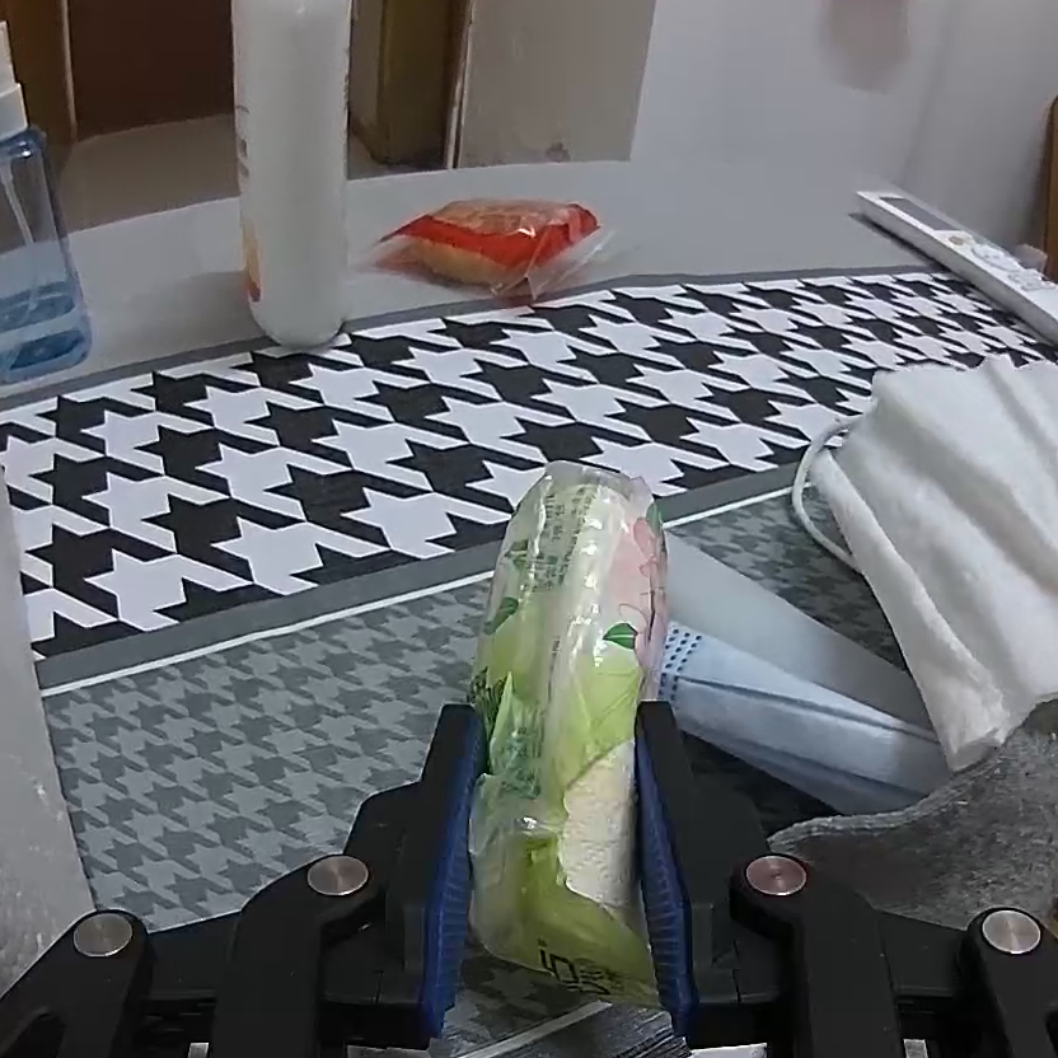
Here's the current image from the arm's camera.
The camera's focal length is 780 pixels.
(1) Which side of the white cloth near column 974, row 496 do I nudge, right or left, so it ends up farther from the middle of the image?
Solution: left
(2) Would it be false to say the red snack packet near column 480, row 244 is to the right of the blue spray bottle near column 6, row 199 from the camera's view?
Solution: no
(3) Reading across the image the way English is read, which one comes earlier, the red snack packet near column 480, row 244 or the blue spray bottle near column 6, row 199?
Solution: the blue spray bottle
